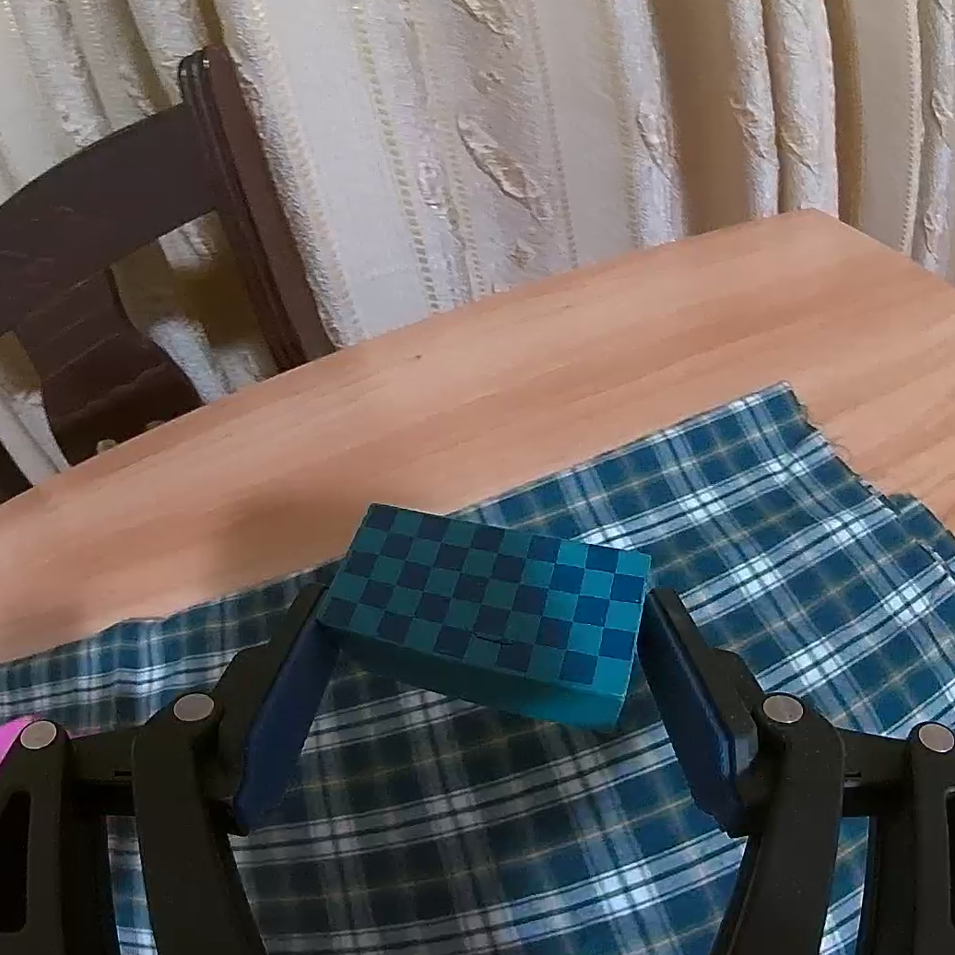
- the checkered box width, estimated (cm): 3.3
- direct distance the plaid blue cloth at (450, 859)–the checkered box at (501, 618) (cm): 9.3
- the plaid blue cloth at (450, 859)/the checkered box farther from lens: plaid blue cloth
